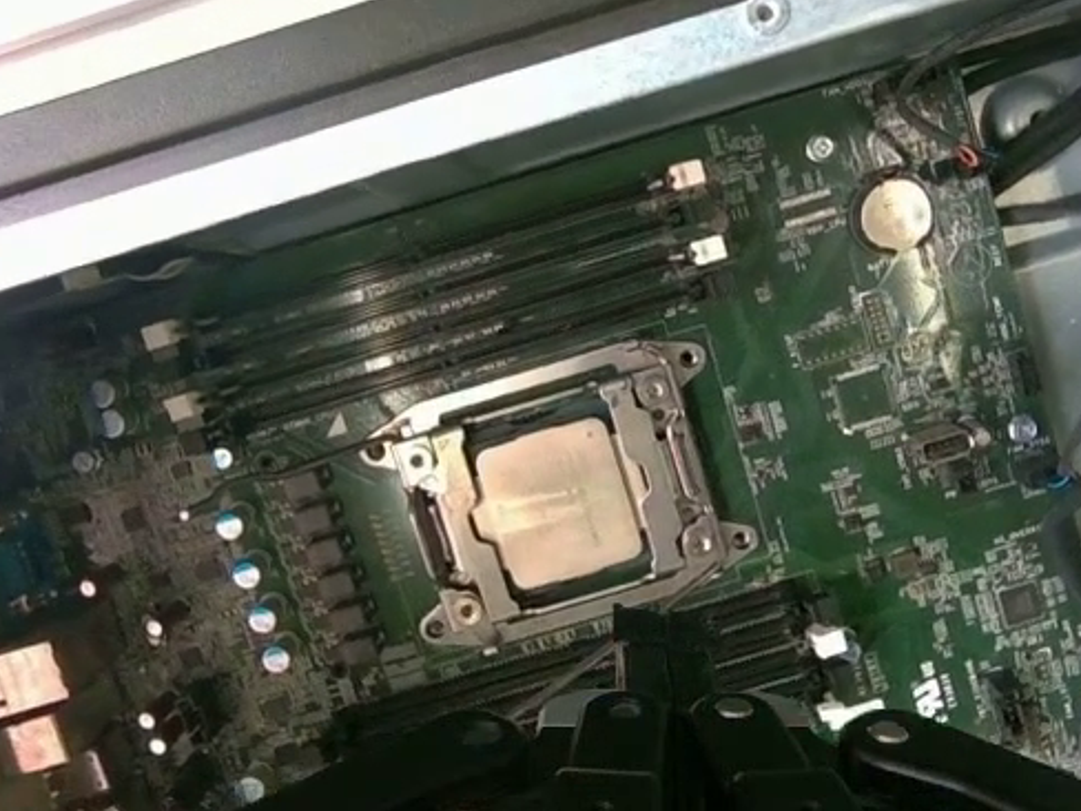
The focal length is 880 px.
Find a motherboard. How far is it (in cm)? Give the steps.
Pixel: (331, 490)
Opposite edges: (49, 672), (1041, 422)
Apparent size = √((1041 − 49)² + (672 − 422)²) = 1023 px
Actual size ≈ 28.6 cm
Distance from the camera = focal length × actual size ÷ apparent size = 880 × 28.6 ÷ 1023 = 24.6 cm
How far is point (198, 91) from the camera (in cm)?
9.8
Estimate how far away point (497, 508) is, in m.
0.252
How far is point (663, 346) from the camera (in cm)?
25.4
